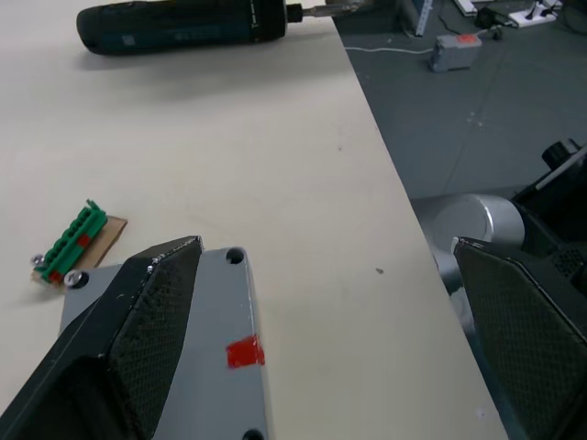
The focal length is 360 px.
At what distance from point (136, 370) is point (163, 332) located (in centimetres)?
1.2

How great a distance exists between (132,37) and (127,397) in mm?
311

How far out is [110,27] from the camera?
0.940 ft

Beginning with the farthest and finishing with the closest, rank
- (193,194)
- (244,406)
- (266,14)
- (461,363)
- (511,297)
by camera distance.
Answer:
(266,14)
(193,194)
(461,363)
(244,406)
(511,297)

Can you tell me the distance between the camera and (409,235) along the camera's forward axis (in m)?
0.225

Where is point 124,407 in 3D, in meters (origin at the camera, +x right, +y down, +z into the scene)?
(-0.029, 0.032, 0.061)

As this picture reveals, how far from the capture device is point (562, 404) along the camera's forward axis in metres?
0.061

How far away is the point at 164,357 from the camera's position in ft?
0.242

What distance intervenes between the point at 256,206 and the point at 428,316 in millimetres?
123

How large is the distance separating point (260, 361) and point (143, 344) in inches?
2.83

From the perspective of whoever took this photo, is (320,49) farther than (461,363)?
Yes

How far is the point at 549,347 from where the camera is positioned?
0.063m

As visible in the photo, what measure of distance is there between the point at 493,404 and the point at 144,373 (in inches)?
6.99

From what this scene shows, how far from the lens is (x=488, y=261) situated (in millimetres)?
85

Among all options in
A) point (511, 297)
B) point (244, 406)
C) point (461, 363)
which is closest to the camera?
point (511, 297)

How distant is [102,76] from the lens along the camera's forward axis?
1.033 ft

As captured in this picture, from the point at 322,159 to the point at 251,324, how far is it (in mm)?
154

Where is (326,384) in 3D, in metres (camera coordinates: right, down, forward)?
(0.015, 0.082, 0.178)

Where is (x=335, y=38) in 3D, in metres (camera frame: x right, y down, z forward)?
(0.038, -0.170, 0.339)

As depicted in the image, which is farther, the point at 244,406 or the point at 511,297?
the point at 244,406

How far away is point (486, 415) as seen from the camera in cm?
17.2

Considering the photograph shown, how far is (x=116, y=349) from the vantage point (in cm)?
5.7

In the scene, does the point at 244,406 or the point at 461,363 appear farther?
the point at 461,363
